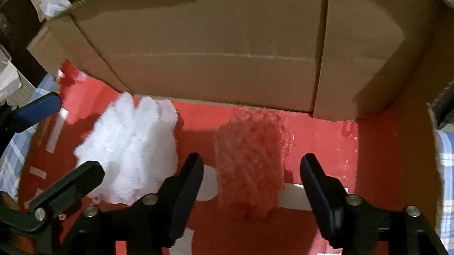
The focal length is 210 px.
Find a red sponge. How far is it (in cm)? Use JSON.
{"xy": [252, 144], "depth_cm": 13.2}
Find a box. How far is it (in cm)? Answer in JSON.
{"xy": [327, 38], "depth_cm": 11.3}
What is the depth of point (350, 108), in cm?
16.2
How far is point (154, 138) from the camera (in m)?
0.139
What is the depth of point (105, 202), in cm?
16.3
